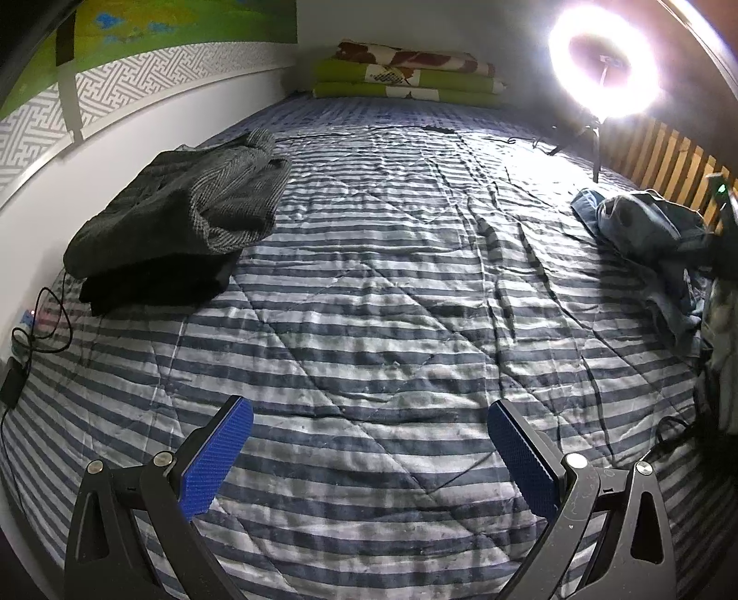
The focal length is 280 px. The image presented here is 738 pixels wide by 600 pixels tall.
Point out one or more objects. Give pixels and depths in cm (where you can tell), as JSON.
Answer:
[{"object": "ring light", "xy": [609, 60]}, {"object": "striped bed cover", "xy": [392, 300], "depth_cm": 22.8}]

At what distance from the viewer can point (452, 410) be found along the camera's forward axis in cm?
17.1

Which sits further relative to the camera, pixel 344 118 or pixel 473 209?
pixel 344 118

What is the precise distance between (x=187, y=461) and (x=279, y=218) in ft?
0.96

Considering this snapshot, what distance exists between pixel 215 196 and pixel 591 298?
0.37 metres

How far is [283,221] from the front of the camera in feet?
1.00

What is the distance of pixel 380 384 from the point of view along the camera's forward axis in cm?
18.5

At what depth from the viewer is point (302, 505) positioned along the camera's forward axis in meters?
0.14

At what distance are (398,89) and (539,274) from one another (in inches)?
41.82

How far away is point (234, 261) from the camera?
24.3 centimetres

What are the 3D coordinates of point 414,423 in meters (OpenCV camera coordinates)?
(0.029, 0.072, 0.168)

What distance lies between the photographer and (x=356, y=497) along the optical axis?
5.49 inches

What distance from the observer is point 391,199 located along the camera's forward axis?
1.076ft

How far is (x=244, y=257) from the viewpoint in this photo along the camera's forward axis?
26.5 centimetres

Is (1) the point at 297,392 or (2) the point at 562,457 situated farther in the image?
(1) the point at 297,392

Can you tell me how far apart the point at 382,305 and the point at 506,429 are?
0.493 ft

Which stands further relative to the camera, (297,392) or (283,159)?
(283,159)

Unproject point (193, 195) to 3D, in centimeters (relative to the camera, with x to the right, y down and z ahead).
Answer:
(-12.7, -8.2, 16.5)
